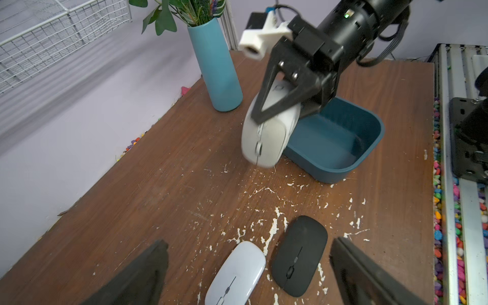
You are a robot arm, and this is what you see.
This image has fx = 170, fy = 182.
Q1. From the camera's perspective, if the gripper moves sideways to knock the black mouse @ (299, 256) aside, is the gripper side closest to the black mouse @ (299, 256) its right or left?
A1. right

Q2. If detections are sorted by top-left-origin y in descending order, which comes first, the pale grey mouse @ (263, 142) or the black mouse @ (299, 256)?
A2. the black mouse

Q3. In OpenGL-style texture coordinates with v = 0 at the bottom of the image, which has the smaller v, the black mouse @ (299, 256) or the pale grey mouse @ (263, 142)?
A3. the black mouse

